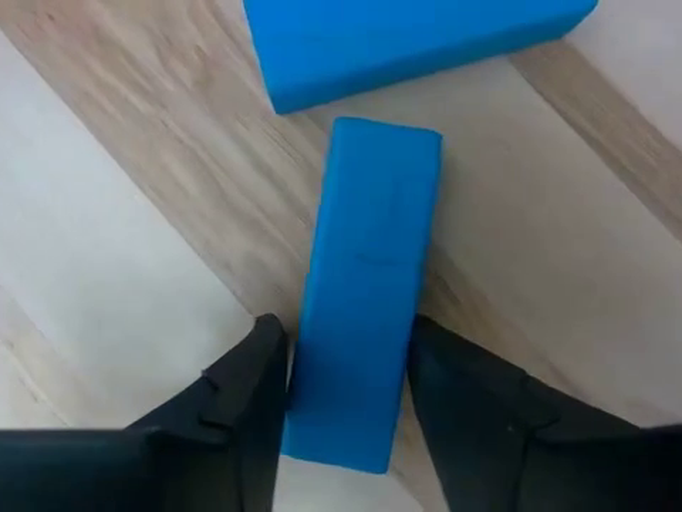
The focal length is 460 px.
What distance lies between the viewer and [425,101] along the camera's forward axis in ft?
0.38

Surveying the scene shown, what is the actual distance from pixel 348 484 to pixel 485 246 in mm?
66

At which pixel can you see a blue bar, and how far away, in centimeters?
(363, 285), 9.8 centimeters

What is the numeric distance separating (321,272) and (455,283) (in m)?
0.04

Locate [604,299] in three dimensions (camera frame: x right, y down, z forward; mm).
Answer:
(63, 10, 114)

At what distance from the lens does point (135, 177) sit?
111 millimetres

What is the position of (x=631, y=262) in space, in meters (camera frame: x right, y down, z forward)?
(0.069, 0.002, 0.115)

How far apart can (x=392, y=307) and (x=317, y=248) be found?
0.80 inches

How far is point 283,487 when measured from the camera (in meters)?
0.11

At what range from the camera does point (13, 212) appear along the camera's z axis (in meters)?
0.11

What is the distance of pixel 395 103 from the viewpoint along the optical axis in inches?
4.50

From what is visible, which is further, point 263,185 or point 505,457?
point 263,185

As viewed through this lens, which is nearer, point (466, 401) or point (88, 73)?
point (466, 401)

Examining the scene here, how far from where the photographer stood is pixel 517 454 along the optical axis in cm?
6.2

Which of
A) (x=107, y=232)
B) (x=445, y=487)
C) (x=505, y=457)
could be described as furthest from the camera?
(x=107, y=232)

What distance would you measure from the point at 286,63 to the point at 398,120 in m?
0.03

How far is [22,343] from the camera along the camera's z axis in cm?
10.9

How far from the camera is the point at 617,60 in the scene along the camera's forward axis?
0.12m
